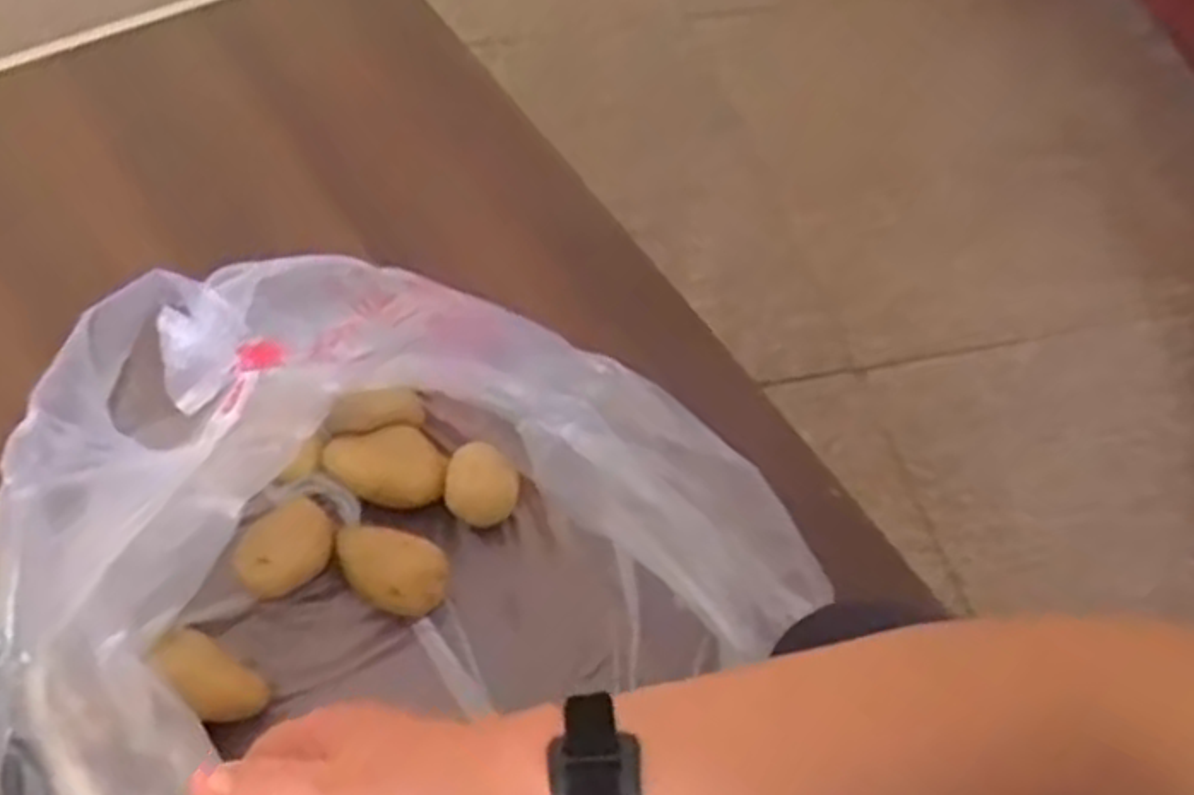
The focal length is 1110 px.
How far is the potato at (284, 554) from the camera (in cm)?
72.8
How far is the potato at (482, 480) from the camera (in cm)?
74.8
